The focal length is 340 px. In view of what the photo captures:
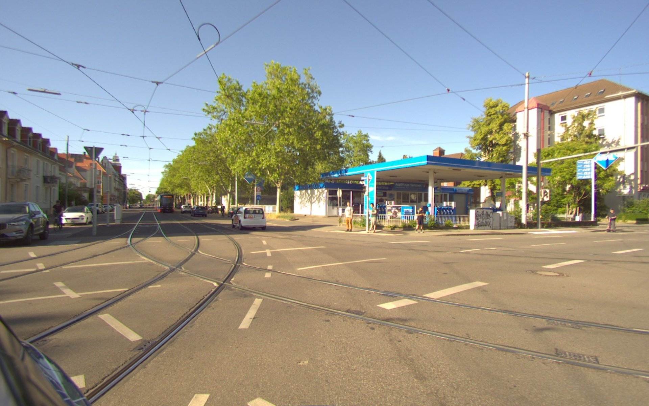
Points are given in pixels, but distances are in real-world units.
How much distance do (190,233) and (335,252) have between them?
32.0 ft

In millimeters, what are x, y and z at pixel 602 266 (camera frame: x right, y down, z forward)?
(7049, 1550, 8390)

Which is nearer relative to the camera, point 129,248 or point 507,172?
point 129,248

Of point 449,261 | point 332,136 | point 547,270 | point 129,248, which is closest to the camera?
point 547,270

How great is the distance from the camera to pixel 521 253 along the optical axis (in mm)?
10929

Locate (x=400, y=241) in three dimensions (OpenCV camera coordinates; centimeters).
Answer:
(342, 163, 1422)

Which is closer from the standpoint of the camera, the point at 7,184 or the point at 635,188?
the point at 7,184

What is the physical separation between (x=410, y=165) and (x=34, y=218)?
23.0m

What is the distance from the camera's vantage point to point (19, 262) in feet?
26.5

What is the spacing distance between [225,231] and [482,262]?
44.6 ft

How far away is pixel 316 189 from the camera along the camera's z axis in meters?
42.0

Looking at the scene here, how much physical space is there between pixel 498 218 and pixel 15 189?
4562 cm

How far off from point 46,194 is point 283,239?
46702 mm

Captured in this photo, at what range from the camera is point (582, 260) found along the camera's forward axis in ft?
30.2

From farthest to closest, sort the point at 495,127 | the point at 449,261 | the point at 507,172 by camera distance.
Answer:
the point at 495,127, the point at 507,172, the point at 449,261

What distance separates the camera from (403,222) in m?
22.2

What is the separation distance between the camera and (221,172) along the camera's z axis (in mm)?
59096

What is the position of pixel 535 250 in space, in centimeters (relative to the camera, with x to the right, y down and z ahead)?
(734, 159, 1144)

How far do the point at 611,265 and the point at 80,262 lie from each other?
13.1 meters

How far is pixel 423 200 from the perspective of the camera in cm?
4656

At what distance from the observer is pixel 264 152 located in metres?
35.8

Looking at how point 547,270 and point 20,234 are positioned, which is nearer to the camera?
point 547,270

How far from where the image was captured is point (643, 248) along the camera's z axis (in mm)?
13064
